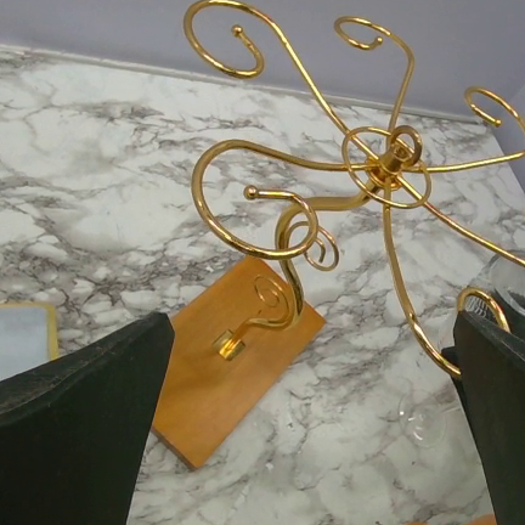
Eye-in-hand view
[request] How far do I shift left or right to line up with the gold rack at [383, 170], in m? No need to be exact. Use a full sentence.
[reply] Measured left/right from the fingertips, the gold rack at [383, 170] sits 0.03m to the right.
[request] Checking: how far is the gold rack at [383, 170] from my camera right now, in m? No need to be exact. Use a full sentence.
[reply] The distance between the camera and the gold rack at [383, 170] comes out to 0.26m.
